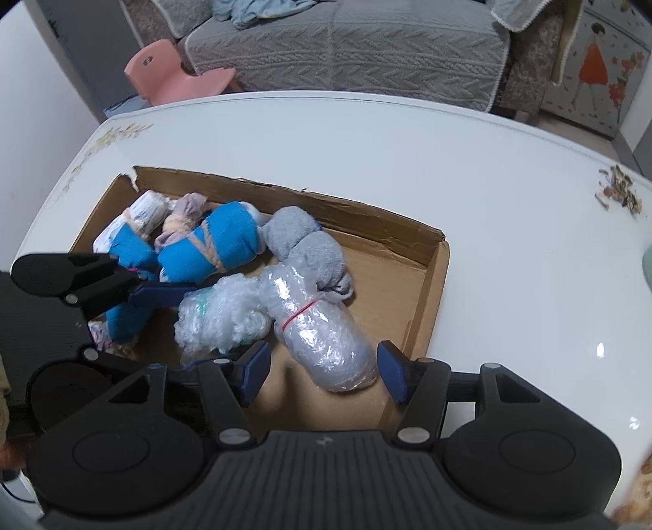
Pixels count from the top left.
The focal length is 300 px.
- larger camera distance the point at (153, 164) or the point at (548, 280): the point at (153, 164)
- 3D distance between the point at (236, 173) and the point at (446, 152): 0.19 m
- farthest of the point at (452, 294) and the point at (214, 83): the point at (214, 83)
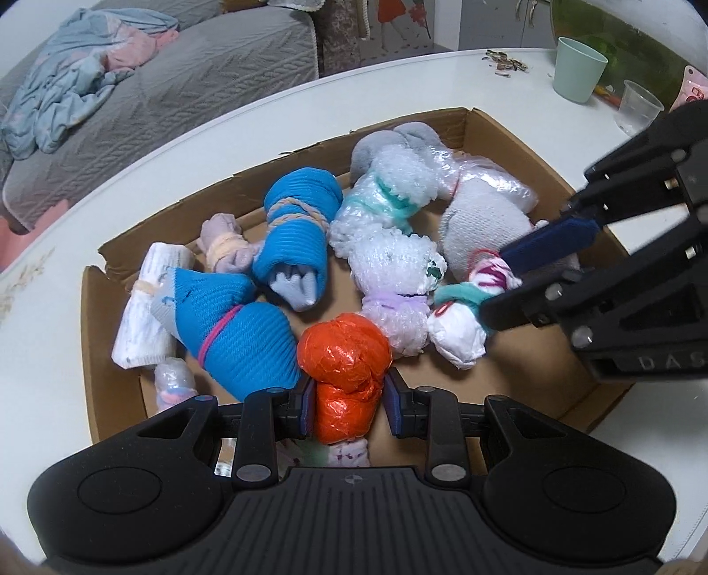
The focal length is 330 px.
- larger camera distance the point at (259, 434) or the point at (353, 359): the point at (353, 359)
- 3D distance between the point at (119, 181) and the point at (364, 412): 0.34 m
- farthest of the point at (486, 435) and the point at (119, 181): the point at (119, 181)
